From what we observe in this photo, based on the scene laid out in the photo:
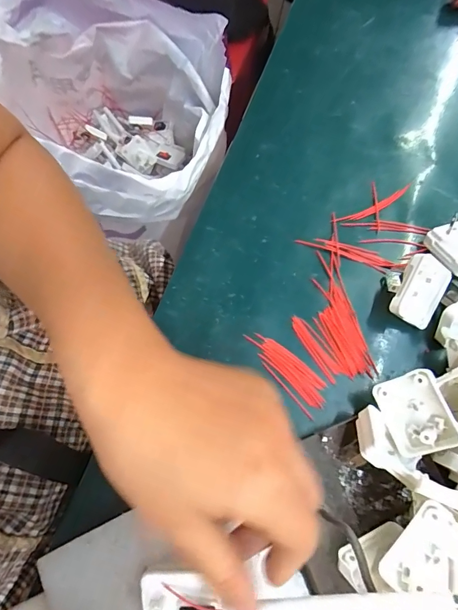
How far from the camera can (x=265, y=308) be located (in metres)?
0.30

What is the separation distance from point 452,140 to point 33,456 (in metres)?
0.43

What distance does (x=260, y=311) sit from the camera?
30.3 centimetres

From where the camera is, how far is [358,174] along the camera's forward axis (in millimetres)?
344

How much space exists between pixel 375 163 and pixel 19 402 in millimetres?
347

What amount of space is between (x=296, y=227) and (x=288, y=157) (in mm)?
73

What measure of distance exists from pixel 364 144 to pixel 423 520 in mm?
300

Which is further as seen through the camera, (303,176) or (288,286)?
(303,176)

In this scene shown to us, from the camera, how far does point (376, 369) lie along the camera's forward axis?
29.1 cm

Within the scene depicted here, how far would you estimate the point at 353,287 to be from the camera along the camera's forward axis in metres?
0.32

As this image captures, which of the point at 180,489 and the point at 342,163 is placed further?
the point at 342,163

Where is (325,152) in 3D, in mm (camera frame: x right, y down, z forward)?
(88, -138, 358)

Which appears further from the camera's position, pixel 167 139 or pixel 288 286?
pixel 167 139

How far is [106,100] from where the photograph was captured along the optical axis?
724 millimetres

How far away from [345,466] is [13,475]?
226mm

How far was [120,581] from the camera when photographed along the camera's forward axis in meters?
0.21

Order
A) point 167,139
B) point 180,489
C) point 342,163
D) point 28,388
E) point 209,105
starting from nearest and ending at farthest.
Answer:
1. point 180,489
2. point 28,388
3. point 342,163
4. point 209,105
5. point 167,139

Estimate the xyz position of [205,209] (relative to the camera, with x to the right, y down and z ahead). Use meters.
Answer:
(-0.019, -0.081, 0.332)

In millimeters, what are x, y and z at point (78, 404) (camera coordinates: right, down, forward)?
(-68, 45, 176)

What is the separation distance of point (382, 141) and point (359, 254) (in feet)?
0.38

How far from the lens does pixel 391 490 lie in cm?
25.3

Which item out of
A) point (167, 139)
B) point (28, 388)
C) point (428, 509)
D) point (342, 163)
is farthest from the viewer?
point (167, 139)

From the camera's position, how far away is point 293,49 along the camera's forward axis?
0.41 m
